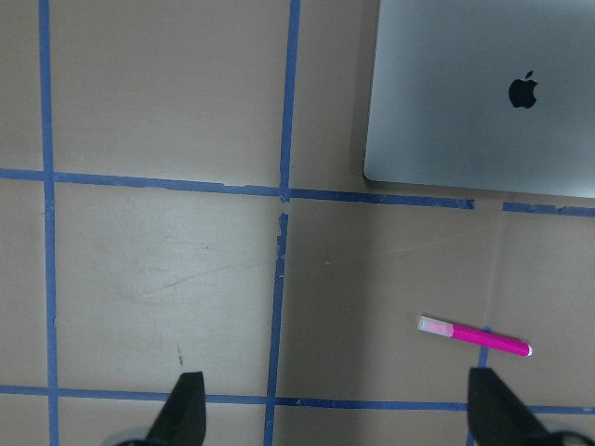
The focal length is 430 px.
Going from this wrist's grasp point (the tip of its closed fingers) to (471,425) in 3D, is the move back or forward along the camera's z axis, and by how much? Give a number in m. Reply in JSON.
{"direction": "back", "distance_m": 0.018}

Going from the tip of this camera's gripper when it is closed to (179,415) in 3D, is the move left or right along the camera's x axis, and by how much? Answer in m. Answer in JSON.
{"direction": "left", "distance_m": 0.045}

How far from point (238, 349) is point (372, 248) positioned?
0.186 meters

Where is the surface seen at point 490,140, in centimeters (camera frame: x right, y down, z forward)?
(19.8, -8.8, 44.9)

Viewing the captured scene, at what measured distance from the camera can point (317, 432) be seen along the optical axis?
50.3cm

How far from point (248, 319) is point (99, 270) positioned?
6.58 inches

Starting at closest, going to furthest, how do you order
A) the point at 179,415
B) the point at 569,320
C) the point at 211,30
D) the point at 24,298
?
the point at 179,415 → the point at 211,30 → the point at 24,298 → the point at 569,320

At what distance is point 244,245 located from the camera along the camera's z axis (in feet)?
1.513

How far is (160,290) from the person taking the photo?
46.5 cm

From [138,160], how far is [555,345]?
0.510 m

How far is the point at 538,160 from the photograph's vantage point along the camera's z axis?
1.494 ft

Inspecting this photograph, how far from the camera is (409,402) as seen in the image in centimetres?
50.3

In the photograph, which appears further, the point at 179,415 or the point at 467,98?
the point at 467,98

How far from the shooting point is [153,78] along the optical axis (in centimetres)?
42.7

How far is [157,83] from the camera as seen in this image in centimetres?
42.8

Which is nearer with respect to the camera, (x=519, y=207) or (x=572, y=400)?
(x=519, y=207)

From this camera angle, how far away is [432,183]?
0.453m

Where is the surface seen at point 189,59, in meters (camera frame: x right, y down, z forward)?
(-0.109, -0.164, 0.426)

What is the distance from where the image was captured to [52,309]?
463 millimetres

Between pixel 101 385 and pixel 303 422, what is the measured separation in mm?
232

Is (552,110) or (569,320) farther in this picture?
(569,320)

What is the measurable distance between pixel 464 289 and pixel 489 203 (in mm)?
100

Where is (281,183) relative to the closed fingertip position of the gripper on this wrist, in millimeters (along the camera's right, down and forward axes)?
(-32, -101, 291)

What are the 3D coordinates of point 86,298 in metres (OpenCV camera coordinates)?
(-0.229, 0.079, 0.462)

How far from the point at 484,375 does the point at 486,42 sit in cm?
39.8

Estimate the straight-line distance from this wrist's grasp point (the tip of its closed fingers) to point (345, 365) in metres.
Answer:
0.348

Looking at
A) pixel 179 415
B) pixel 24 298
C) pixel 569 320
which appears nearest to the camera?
pixel 179 415
